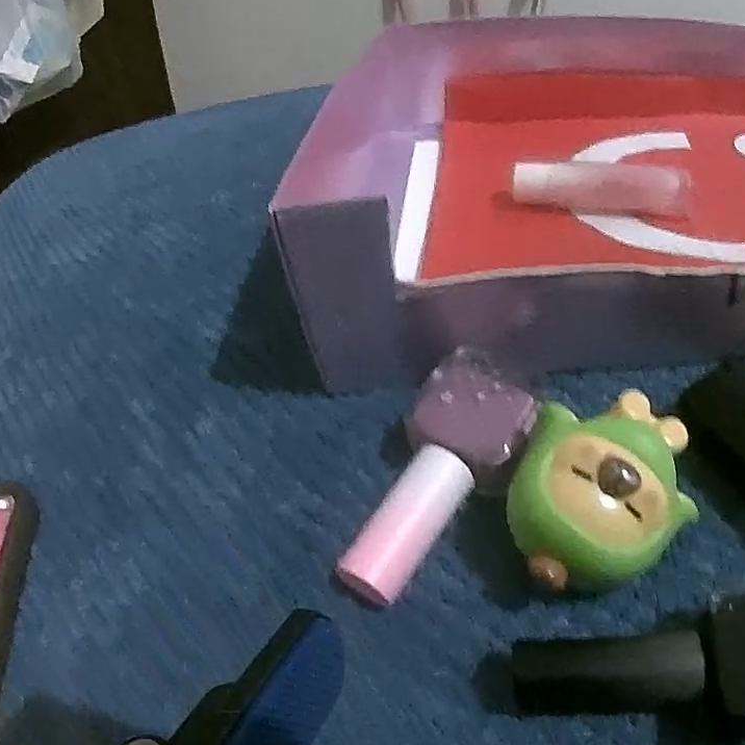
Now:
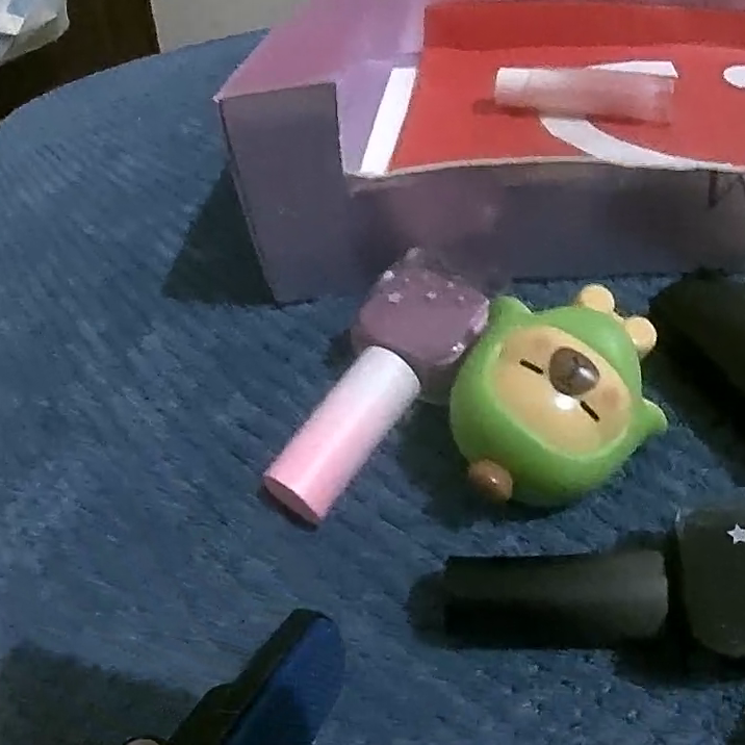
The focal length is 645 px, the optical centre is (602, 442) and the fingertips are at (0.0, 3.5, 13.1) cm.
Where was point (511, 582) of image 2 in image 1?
[565, 659]
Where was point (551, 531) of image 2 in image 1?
[598, 611]
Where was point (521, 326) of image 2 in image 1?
[569, 434]
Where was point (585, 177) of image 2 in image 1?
[615, 283]
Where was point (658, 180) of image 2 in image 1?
[682, 283]
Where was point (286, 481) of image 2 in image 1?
[357, 571]
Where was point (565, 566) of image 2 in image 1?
[612, 645]
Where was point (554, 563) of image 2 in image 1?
[602, 642]
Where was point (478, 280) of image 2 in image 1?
[519, 377]
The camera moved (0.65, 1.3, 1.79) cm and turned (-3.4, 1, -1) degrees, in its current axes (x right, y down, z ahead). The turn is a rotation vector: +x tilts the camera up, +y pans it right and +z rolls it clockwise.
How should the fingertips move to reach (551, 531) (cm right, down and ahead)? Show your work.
Match in image 1: (598, 611)
Lens distortion: too large to triangulate
Estimated depth ≈ 13.9 cm
Right of the camera = (x − centre x) × depth / focal length = (551 − 602) × 13.9 / 645 = -1.1 cm
Down from the camera = (y − centre y) × depth / focal length = (531 − 442) × 13.9 / 645 = 1.9 cm
From the fingertips = (right, down, depth) − fingertips = (-1.1, 1.9, 13.9) − (0.0, 3.5, 13.1) = (-1.1, -1.6, 0.8) cm
Would the fingertips close on that exact spot? maybe
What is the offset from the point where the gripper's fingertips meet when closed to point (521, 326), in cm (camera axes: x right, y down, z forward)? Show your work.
Match in image 1: (569, 434)
Lens distortion: small
Corrected for the turn = (569, 434) rotated by (3.4, -1, 1) degrees = (558, 395)
Shift in y = 395 − 326 = 69 px
Pixels from centre = 395 − 442 = -47 px
Depth = (focal length × move down − pixels from centre × move ahead) / shift = (645 × 1.3 − (-47) × 1.79) / 69 = (838.5 − (-84.13)) / 69 = 922.63 / 69 = 13.4 cm
Right of the camera = (x − centre x) × depth / focal length = (521 − 602) × 13.4 / 645 = -1.7 cm
Down from the camera = (y − centre y) × depth / focal length = (326 − 442) × 13.4 / 645 = -2.4 cm
From the fingertips = (right, down, depth) − fingertips = (-1.7, -2.4, 13.4) − (0.0, 3.5, 13.1) = (-1.7, -5.9, 0.3) cm
Would the fingertips close on that exact spot? no
